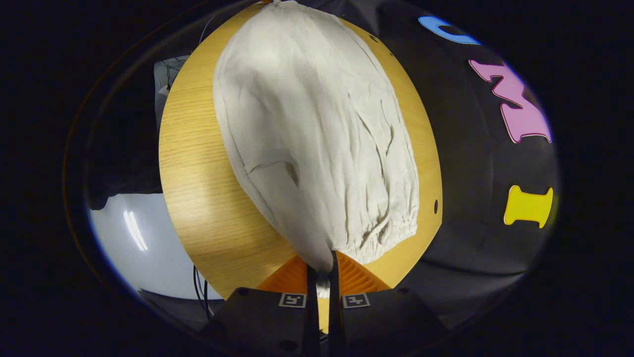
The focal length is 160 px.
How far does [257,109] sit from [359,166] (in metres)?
0.129

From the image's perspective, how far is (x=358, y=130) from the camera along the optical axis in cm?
18.2

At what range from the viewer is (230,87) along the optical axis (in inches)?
3.91

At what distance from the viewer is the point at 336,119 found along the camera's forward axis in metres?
0.158

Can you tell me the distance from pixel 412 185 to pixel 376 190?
0.121 metres

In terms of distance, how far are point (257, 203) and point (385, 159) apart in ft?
0.596

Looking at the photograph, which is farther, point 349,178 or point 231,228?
point 349,178

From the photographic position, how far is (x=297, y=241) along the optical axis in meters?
0.126

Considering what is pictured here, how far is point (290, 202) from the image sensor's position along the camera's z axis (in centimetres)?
12.6

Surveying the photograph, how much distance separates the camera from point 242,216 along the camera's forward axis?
12.0 centimetres

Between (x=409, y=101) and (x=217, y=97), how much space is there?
21.01 inches

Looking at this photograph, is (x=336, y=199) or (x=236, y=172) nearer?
(x=236, y=172)

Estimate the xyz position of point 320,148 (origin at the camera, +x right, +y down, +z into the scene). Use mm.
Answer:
(2, -36, 143)

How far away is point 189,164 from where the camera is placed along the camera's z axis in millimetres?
96

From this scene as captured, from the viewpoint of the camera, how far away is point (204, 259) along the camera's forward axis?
92mm

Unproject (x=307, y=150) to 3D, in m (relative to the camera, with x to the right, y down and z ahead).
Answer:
(-0.009, -0.031, 0.136)

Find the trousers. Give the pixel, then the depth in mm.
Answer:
(317, 138), 141 mm

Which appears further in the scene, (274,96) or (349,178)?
(349,178)
